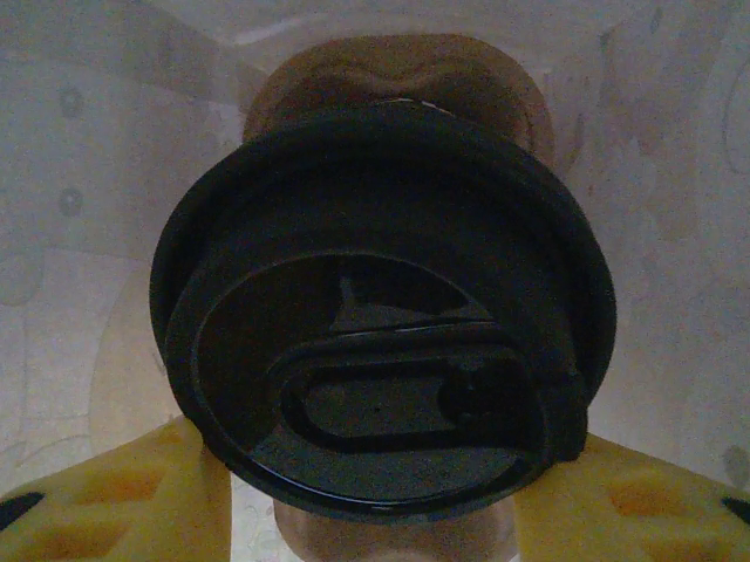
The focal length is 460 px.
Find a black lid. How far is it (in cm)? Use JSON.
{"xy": [383, 297], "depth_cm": 7.6}
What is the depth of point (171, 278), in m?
0.087
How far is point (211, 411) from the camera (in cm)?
8.6
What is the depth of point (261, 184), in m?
0.080
